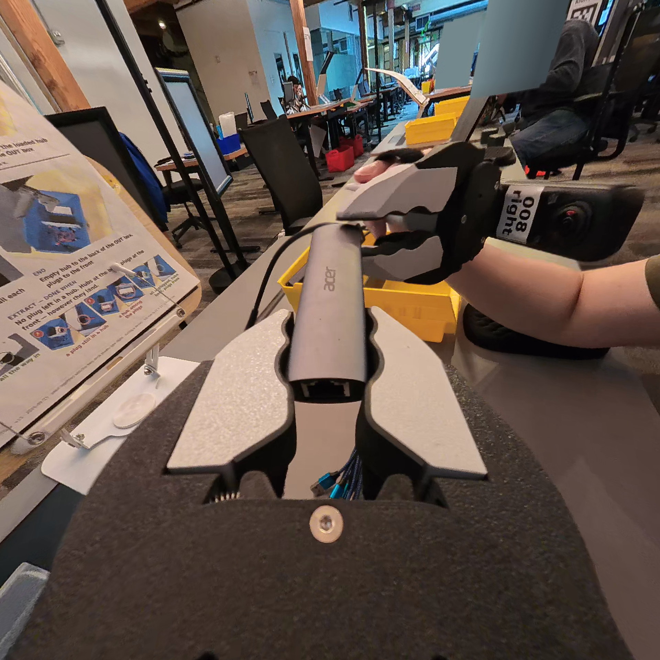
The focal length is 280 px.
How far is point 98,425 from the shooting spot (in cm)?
43.0

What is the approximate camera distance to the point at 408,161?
183mm

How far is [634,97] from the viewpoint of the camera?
1.469 m

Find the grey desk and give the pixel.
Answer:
[535,446]

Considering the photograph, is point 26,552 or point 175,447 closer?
point 175,447

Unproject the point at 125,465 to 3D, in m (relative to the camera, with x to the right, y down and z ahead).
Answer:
(-0.046, 0.030, 0.062)

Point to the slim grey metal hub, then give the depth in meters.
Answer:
[328,307], 0.109 meters

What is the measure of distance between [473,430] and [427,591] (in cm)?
3.9

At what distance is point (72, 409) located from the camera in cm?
27.7

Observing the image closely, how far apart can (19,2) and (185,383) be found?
10.875 ft

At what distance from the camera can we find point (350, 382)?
91 millimetres

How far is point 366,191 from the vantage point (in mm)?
156

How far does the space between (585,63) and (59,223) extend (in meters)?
2.294

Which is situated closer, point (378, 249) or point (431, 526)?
point (431, 526)

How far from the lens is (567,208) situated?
0.586 feet

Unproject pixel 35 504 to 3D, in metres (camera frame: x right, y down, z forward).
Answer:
(-0.379, 0.224, 0.356)

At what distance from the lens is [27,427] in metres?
0.259

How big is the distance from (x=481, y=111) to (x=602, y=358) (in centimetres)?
54.5

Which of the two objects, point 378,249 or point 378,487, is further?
point 378,487
